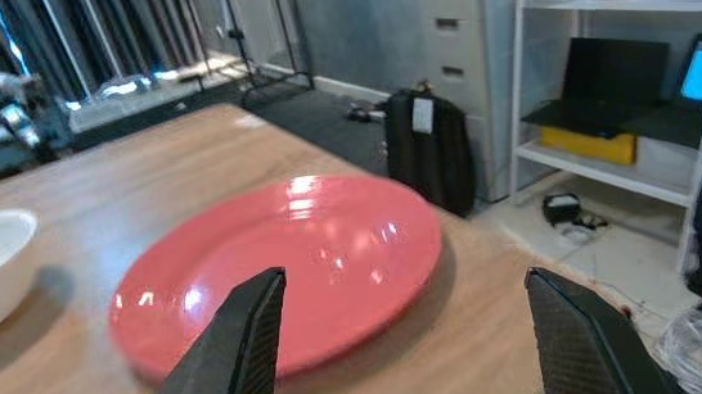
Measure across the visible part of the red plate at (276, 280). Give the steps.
Actual span ≈ 19.6 cm
Edges: (112, 335), (439, 227)
Span in pixels = √((439 - 112)² + (335 - 227)²) = 344 px
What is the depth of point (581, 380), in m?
0.08
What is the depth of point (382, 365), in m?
0.24
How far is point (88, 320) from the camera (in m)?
0.33
